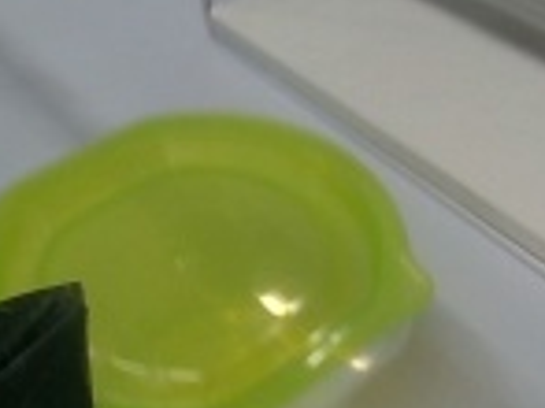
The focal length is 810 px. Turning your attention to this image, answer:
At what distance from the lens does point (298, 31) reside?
35.7 centimetres

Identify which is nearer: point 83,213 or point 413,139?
point 83,213

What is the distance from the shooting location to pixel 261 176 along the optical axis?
0.219m

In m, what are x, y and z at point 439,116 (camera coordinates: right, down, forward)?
(0.063, -0.032, 0.305)

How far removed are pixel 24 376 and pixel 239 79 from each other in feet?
0.956

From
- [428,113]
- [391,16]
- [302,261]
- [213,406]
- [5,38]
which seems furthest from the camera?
[5,38]

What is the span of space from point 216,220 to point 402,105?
12.5 centimetres

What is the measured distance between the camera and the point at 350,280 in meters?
0.186

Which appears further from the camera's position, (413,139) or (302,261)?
(413,139)

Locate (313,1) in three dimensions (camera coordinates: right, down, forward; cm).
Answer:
(1.9, -9.0, 37.3)

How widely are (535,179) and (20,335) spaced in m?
0.227

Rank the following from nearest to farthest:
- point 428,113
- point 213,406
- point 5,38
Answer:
point 213,406, point 428,113, point 5,38

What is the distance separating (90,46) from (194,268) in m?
0.217

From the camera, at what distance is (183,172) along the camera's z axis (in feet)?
0.729

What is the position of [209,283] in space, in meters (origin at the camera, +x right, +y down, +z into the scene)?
(-0.015, 0.020, 0.196)

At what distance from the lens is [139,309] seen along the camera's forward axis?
0.632ft

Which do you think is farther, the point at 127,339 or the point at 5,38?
the point at 5,38

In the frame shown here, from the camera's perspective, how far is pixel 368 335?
0.566 ft

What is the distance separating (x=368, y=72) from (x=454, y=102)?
0.126 ft

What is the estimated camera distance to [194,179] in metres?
0.221

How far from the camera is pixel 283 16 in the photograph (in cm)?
36.7

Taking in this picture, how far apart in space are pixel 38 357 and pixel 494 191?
0.713ft

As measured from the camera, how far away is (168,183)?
8.66 inches
